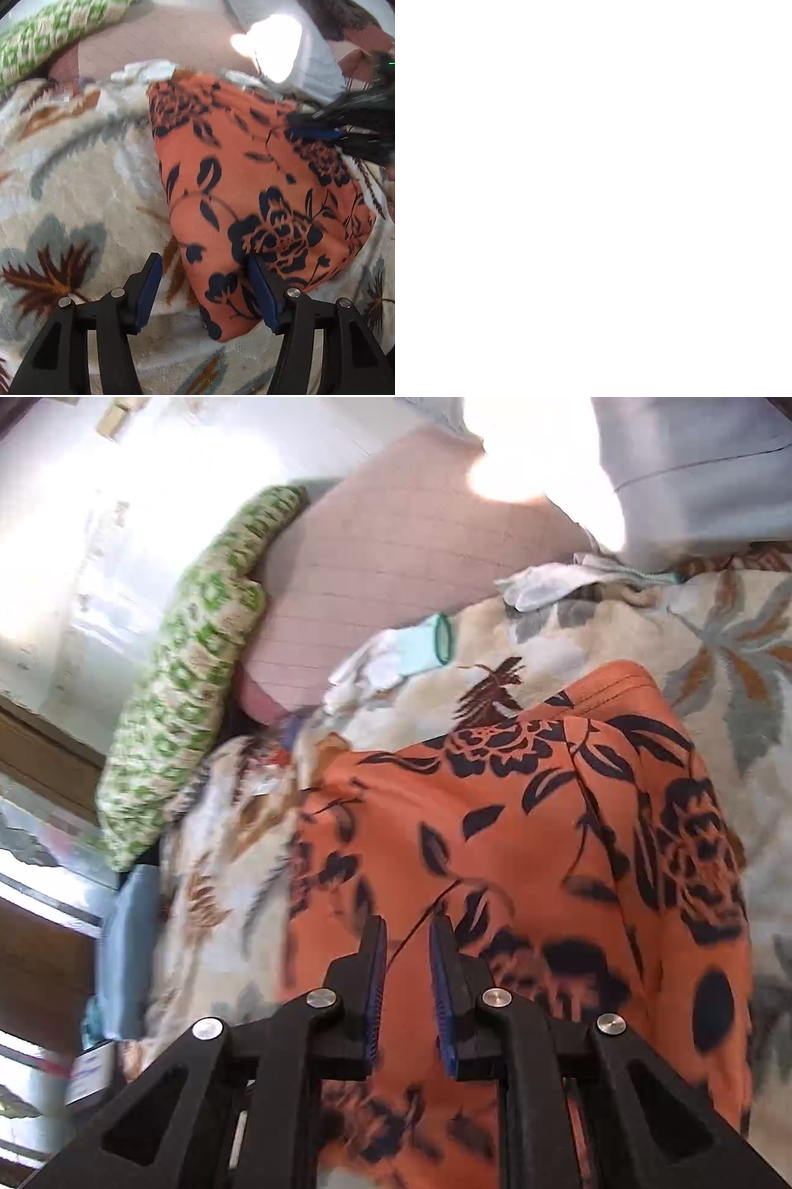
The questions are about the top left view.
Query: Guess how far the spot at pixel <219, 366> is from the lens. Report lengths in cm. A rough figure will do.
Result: 10 cm.
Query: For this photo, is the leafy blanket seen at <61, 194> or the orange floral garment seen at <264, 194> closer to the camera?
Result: The orange floral garment.
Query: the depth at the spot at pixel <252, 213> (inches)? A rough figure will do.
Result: 5 in.
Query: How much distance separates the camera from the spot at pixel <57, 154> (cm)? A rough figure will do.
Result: 18 cm.
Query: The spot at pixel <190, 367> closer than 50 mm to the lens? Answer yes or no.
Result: No.
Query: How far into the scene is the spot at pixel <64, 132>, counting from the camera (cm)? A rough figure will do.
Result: 20 cm.
